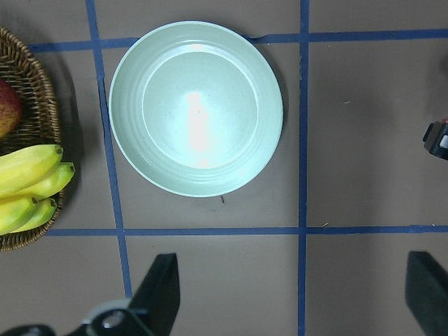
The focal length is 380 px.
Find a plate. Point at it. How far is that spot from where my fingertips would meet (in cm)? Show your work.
Where the fingertips would meet: at (291, 259), depth ≈ 15.9 cm
Plate: at (196, 109), depth ≈ 44.4 cm
Ahead = object depth − fingertip depth = 44.4 − 15.9 = 28.5 cm
Right of the fingertips ≈ -9.2 cm
Down from the fingertips ≈ -10.6 cm
Total distance = √(ahead² + right² + down²) = √(28.5² + (-9.2)² + (-10.6)²) = 31.8 cm
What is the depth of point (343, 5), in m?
0.41
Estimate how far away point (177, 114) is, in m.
0.45
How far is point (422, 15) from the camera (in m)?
0.42
